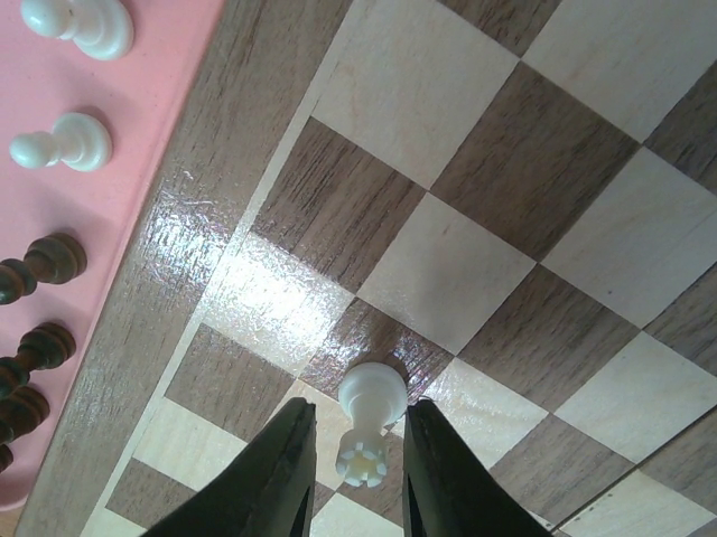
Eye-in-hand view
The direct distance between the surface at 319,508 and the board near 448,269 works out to 9.1 cm.
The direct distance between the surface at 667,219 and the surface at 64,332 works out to 17.8 cm.
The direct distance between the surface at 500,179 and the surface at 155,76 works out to 9.1 cm.
